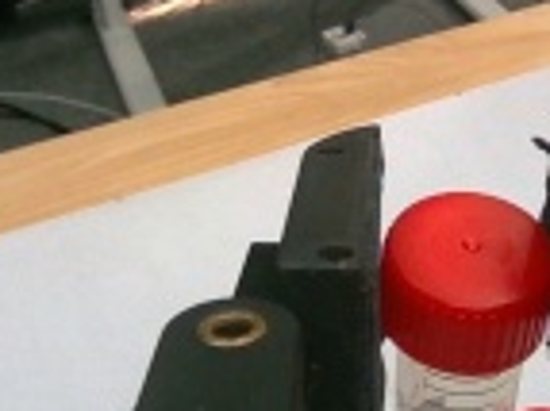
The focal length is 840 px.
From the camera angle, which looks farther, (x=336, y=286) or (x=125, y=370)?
(x=125, y=370)

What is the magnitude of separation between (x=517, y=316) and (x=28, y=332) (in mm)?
319

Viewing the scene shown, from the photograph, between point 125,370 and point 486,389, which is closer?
point 486,389

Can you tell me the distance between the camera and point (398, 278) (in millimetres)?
89

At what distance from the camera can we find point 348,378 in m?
0.079

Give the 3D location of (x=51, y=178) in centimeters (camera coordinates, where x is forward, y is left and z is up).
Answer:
(48.7, 12.2, 1.5)

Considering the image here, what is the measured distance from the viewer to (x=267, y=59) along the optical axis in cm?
169.9

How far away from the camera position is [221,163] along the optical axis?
0.483m

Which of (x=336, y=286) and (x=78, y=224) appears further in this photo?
(x=78, y=224)

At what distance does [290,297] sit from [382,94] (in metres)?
0.457

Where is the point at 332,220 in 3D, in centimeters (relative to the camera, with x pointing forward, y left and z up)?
(8.3, -0.6, -0.2)

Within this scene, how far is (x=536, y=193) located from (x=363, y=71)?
0.576 ft

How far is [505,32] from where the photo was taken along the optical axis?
1.856ft

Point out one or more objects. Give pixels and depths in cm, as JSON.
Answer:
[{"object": "red cap", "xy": [459, 343], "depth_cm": 8.7}]

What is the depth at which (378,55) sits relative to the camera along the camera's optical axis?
0.557 meters

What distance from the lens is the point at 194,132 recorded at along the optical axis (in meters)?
0.509

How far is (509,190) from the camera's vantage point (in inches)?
16.23

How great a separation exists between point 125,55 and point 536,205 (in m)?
1.408
